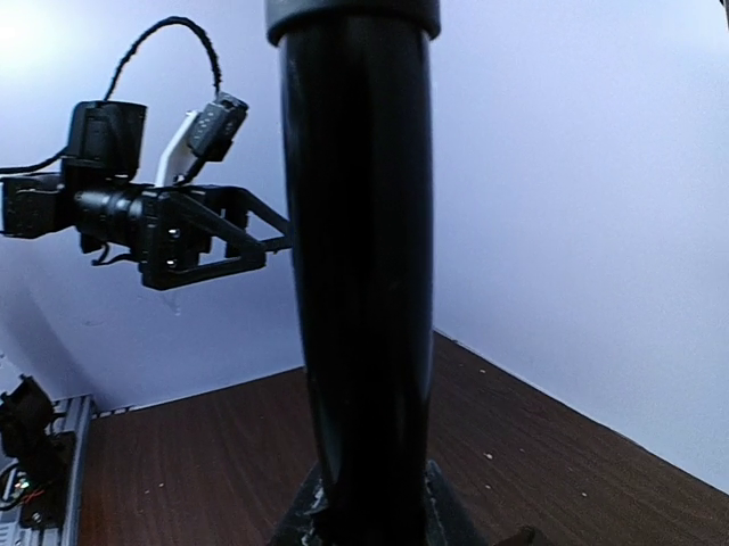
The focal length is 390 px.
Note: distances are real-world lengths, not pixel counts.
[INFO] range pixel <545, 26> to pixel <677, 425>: 0.60m
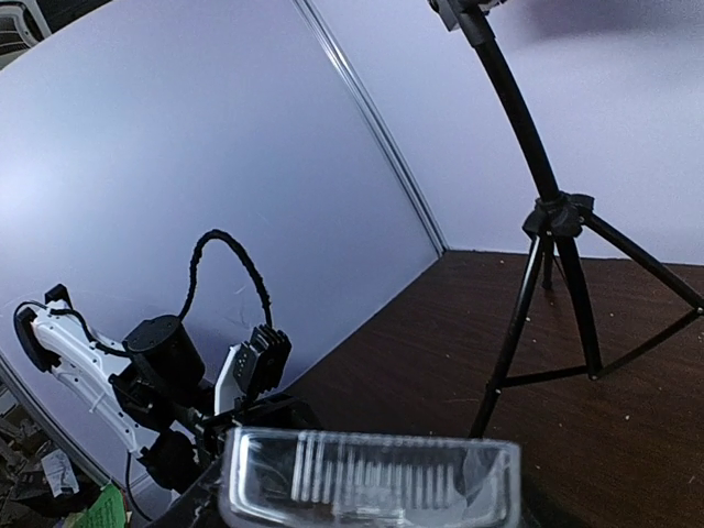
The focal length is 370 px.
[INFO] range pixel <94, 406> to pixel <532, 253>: 0.61m
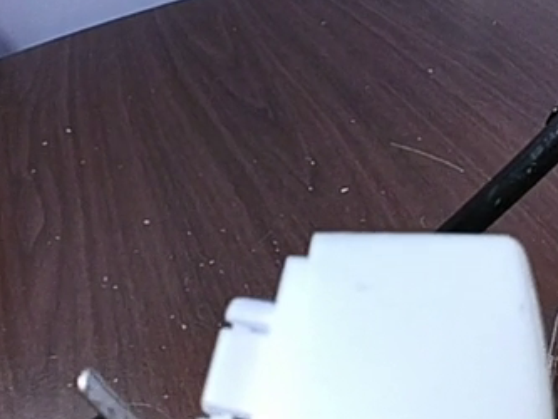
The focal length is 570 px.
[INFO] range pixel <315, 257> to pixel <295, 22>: 0.50m
